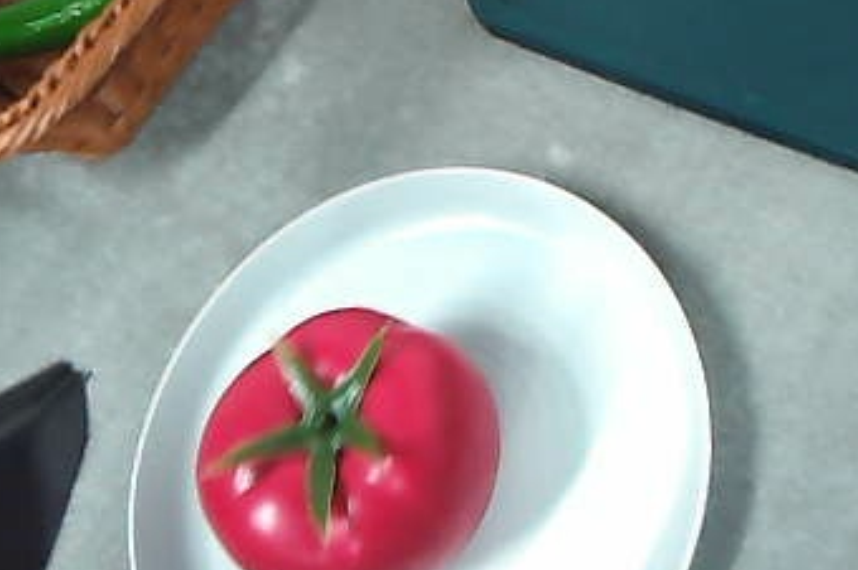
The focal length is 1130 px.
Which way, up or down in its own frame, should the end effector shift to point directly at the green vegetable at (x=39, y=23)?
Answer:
Shift down.
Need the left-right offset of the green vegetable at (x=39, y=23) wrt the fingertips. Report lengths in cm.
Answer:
Around 18.9 cm to the left.
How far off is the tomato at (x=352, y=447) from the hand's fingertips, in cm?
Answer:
Estimated at 18.8 cm.
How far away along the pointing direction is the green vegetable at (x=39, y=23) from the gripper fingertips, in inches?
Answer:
About 13.5 in, forward only.
